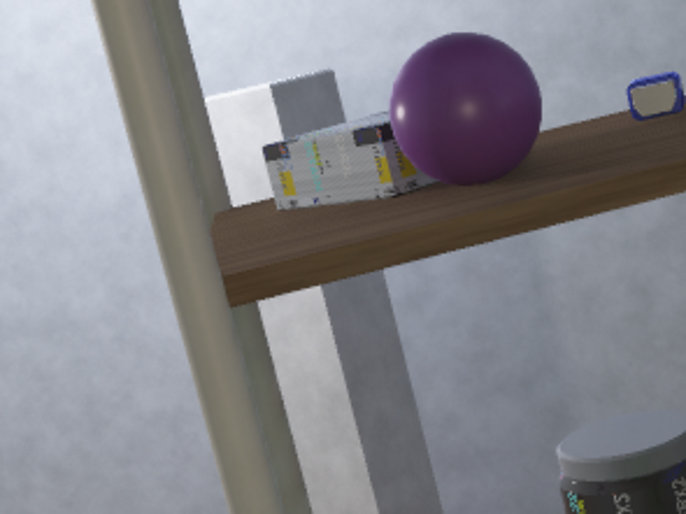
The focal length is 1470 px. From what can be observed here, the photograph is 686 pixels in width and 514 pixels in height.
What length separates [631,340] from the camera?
9.377ft

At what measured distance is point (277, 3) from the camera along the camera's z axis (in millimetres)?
2876

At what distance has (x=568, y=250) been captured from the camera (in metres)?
2.850

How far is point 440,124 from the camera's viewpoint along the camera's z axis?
518mm

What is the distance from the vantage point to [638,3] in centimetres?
273.8

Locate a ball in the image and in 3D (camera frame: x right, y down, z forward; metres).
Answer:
(466, 108), at (0.043, -0.052, 0.515)

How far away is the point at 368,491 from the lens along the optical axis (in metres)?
2.213

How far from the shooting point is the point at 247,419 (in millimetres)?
468
